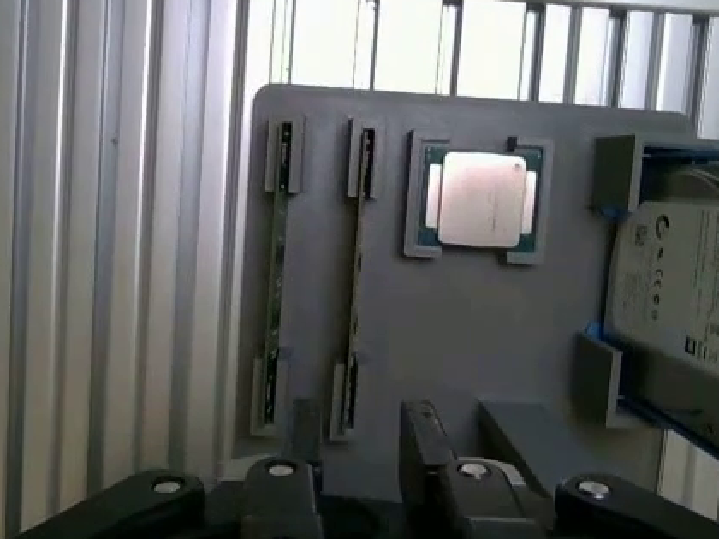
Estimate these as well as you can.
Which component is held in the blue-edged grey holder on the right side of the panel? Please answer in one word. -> Drive
How far do you reckon the ram seen at <356, 274> is from the point at <615, 69>? No need to be exact. -> 16cm.
What's the 3D distance the silver processor seen at <478, 197> to the grey fixture seen at <444, 355>? No need to be exact. -> 8cm.
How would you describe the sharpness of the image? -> The image is somewhat soft, and fine details such as small printed text are difficult to read.
Is the camera more than 53cm away from the point at <387, 5>? -> Nope.
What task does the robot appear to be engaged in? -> Handling computer components
How far does the camera sit from the ram seen at <356, 274>? No need to be exact. -> 32cm.
